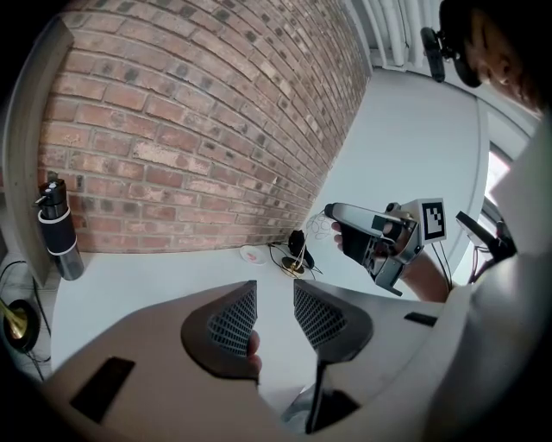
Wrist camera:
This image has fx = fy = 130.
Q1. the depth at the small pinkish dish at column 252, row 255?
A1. 672 millimeters

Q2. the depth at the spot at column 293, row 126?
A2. 520 millimeters

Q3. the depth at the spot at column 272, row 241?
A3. 900 millimeters

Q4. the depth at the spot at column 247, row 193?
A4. 556 millimeters

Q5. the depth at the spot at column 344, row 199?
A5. 915 millimeters

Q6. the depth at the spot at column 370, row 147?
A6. 792 millimeters

